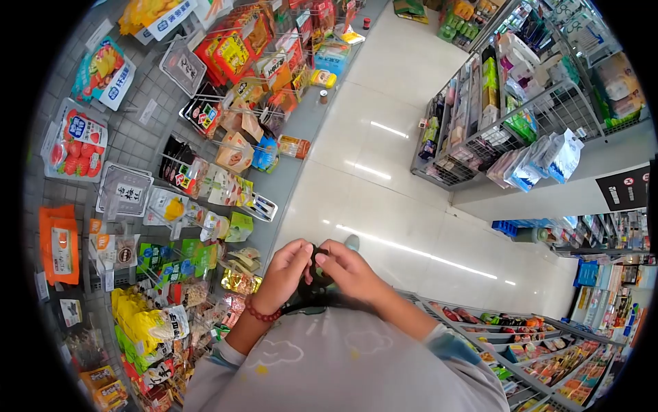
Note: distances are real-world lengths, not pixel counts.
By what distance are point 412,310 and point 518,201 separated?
181.9 cm

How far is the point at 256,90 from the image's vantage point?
0.88 metres

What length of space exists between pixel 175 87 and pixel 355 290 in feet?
2.97

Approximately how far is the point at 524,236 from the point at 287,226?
88.90 inches

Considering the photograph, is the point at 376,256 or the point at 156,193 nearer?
the point at 156,193

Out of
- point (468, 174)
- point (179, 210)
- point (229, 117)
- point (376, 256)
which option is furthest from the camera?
point (376, 256)

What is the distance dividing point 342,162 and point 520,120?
1.18 metres

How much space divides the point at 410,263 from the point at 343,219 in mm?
620

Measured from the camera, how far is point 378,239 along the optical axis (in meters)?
1.55

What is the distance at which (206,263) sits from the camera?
792 mm

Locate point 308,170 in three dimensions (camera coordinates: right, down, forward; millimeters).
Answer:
(-258, -259, 1475)

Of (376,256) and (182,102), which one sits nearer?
(182,102)

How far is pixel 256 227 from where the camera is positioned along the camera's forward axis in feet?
4.35

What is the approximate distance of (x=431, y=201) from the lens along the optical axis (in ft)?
5.08

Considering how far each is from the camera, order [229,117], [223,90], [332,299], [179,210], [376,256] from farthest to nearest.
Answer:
1. [376,256]
2. [229,117]
3. [223,90]
4. [179,210]
5. [332,299]

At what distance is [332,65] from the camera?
1428mm

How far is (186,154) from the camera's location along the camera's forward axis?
1.868 feet

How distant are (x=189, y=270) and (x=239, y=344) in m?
0.55

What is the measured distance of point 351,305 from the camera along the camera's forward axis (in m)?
0.38

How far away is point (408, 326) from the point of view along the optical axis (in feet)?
1.09

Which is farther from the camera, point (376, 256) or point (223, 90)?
point (376, 256)

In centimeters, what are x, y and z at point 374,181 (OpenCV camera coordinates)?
(21.6, -18.1, 152.3)

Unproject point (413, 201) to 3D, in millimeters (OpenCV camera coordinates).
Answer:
(522, -38, 1549)
